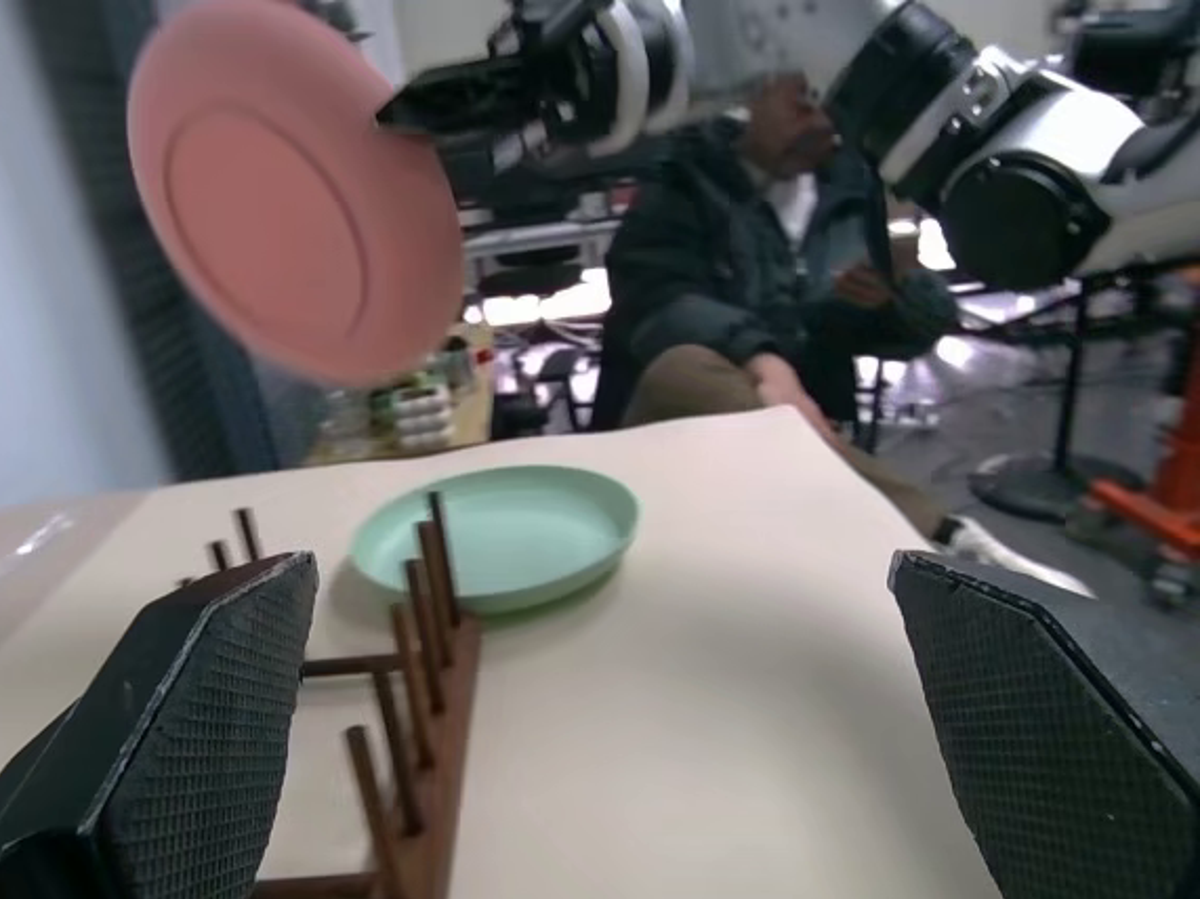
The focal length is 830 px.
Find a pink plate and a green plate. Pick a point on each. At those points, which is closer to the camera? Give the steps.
Pink plate: pixel (305, 221), depth: about 37.6 cm
Green plate: pixel (534, 530), depth: about 57.3 cm
Compare the depths: 37.6 < 57.3
Answer: pink plate
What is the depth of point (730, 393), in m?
0.911
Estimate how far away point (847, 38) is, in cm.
33.6
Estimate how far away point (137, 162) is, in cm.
37.6
